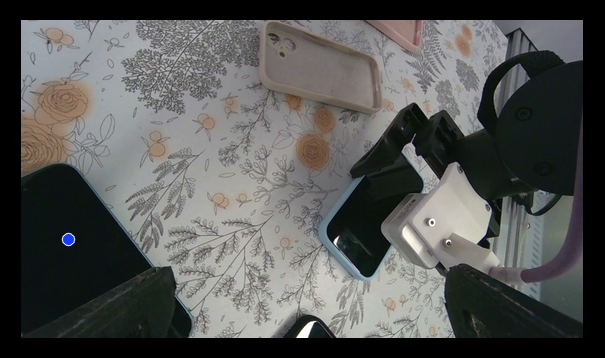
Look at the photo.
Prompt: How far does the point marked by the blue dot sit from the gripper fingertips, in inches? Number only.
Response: 6.8

